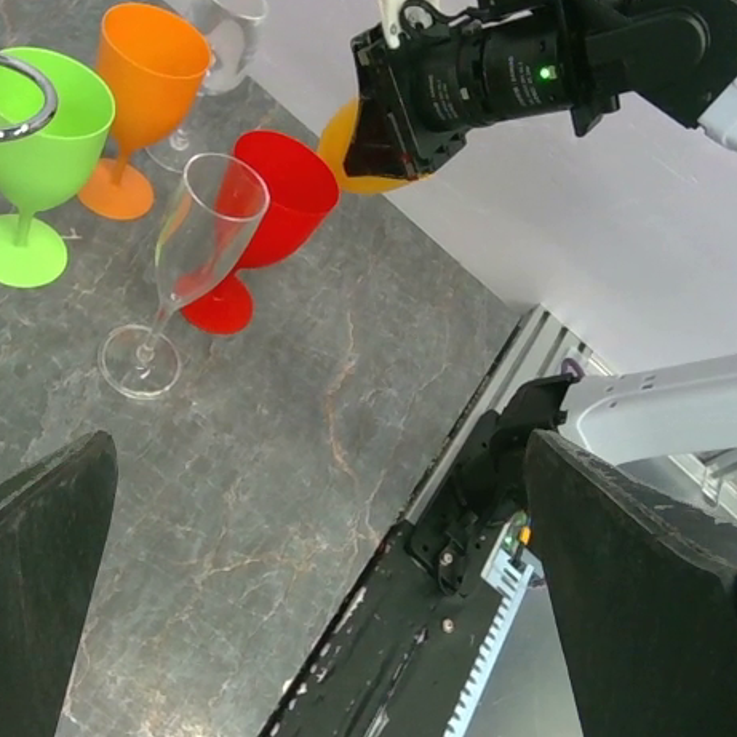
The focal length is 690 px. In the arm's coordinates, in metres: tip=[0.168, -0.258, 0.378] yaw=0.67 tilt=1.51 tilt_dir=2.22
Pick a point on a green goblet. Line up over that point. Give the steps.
Green goblet: pixel (37, 167)
Going straight down, the gripper lands at: (75, 712)
Error right in the picture ≈ -0.105 m
Error up in the picture ≈ 0.290 m
Picture right, in the arm's axes = (cos(yaw), sin(yaw)) = (cos(0.67), sin(0.67)) = (0.784, 0.621)
Picture up, in the arm's axes = (-sin(yaw), cos(yaw)) = (-0.621, 0.784)
Move = error right × picture right + error up × picture up = -0.105 × (0.784, 0.621) + 0.290 × (-0.621, 0.784) = (-0.262, 0.162) m
Target = tip + move = (0.168, -0.258) + (-0.262, 0.162) = (-0.094, -0.096) m
Distance to move = √((-0.262)² + 0.162²) = 0.308 m
Lined up before moving (within 0.02 m)? 0.308 ≥ 0.02, so no
